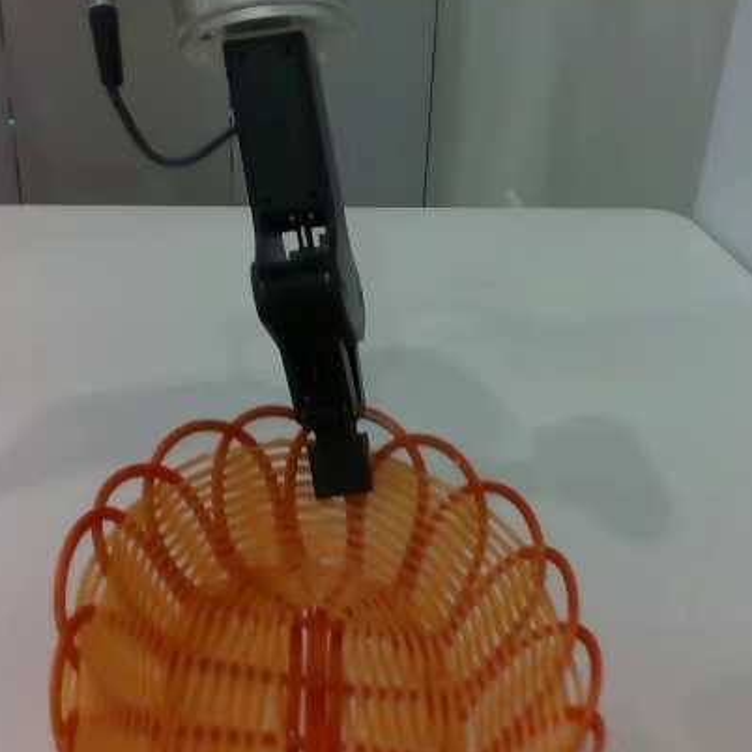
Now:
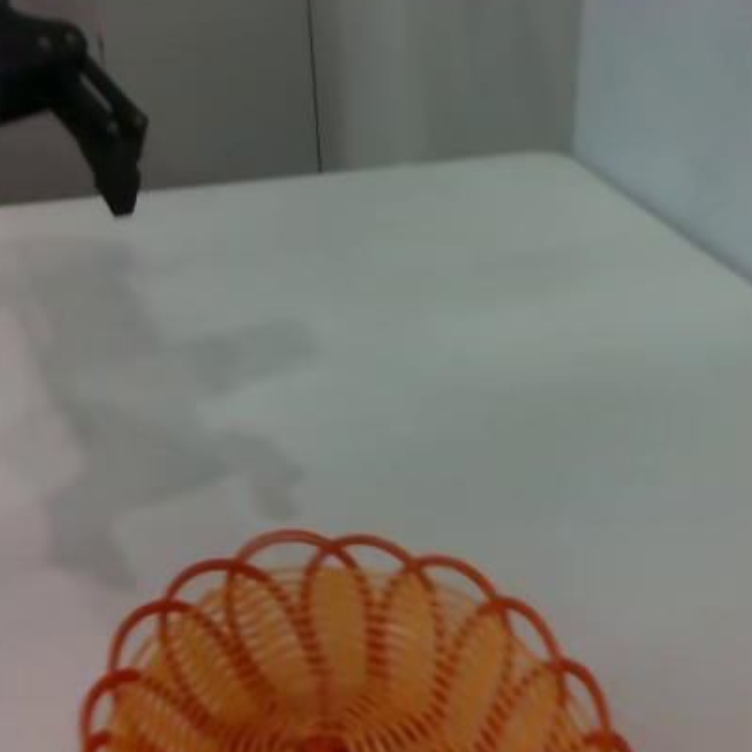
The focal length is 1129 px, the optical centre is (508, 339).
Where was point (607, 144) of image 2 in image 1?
[731, 213]
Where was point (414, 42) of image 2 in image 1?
[540, 78]
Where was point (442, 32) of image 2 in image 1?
[571, 73]
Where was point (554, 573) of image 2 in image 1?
[637, 695]
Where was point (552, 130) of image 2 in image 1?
[674, 188]
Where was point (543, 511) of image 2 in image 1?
[630, 619]
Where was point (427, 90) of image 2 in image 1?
[547, 129]
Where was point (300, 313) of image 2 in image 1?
[395, 356]
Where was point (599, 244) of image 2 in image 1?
[713, 319]
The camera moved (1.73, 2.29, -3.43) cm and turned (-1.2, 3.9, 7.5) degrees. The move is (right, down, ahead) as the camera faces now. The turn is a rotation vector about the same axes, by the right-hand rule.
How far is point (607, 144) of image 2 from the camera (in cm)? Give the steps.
Match in image 1: (731, 213)
Lens distortion: small
With the camera's turn undone = (731, 213) rotated by (1.2, -3.9, -7.5) degrees = (633, 168)
Shift in x = 633 - 607 = 26 px
Pixels from centre = 633 - 508 = 125 px
Depth = (focal length * move right - pixels from centre * move ahead) / shift = (1129 * 1.73 - 125 * (-3.43)) / 26 = (1953.17 - (-428.75)) / 26 = 2381.92 / 26 = 91.6 cm
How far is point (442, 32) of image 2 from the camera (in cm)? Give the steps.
Match in image 1: (571, 73)
Lens distortion: small
With the camera's turn undone = (571, 73) rotated by (1.2, -3.9, -7.5) degrees = (457, 47)
Shift in x = 457 - 442 = 15 px
Pixels from centre = 457 - 508 = -51 px
Depth = (focal length * move right - pixels from centre * move ahead) / shift = (1129 * 1.73 - (-51) * (-3.43)) / 15 = (1953.17 - 174.93) / 15 = 1778.24 / 15 = 118.5 cm
